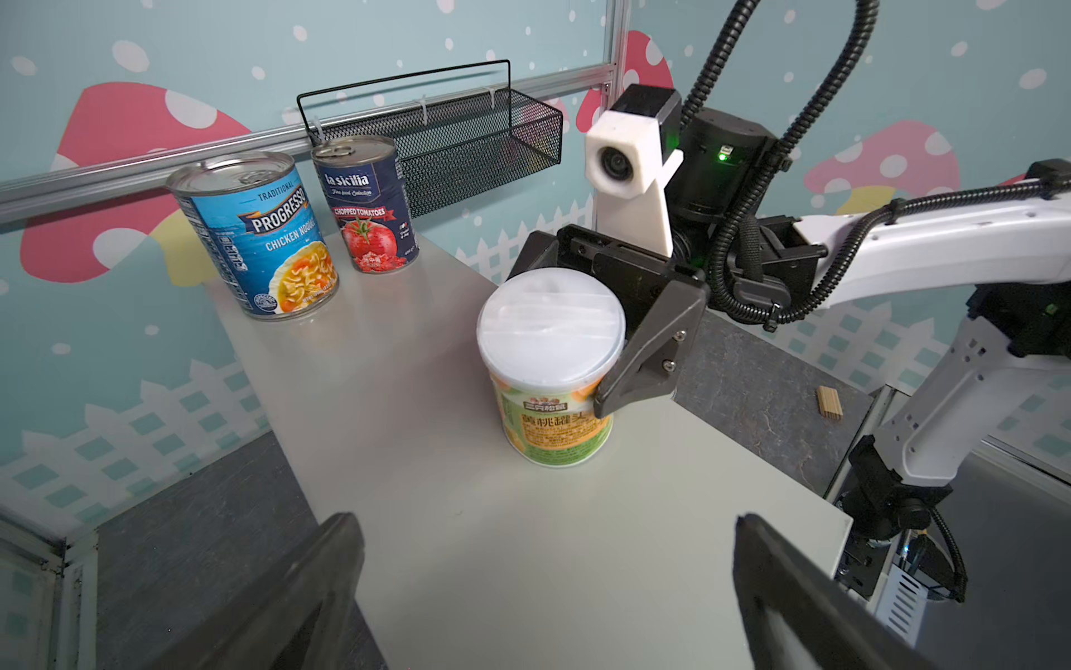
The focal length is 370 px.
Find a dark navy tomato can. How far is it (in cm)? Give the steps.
Location: (358, 168)
Opposite edges: (333, 213), (405, 193)
Span in pixels = sqrt((405 - 333)^2 + (213 - 193)^2) = 75 px
Actual span ≈ 6.8 cm
Depth = focal length * actual span / span in pixels = 370 * 6.8 / 75 = 33.5 cm
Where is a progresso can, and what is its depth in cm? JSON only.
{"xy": [243, 201], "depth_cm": 27.4}
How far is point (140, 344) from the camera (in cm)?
53.3
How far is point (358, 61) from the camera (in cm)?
56.5
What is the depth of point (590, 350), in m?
0.17
